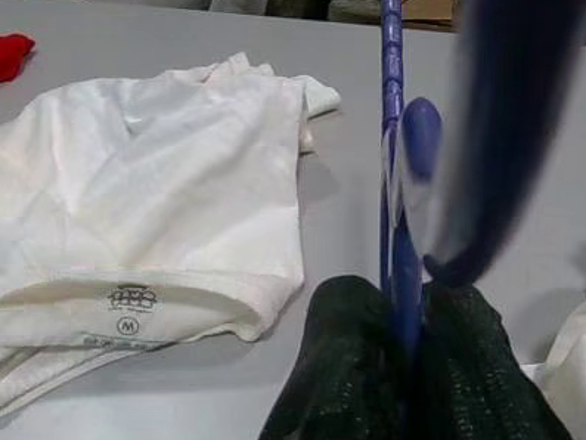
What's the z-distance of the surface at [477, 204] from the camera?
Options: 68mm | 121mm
68mm
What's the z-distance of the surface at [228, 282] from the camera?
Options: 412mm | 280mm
280mm
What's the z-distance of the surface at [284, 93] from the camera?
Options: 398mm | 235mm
398mm
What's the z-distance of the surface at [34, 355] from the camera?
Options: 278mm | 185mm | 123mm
278mm
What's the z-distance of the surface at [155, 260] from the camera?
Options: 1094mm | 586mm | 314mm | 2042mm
314mm
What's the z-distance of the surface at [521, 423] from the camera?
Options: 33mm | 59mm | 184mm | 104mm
59mm
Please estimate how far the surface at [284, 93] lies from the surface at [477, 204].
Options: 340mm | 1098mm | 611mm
340mm
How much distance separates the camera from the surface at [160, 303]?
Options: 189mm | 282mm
282mm
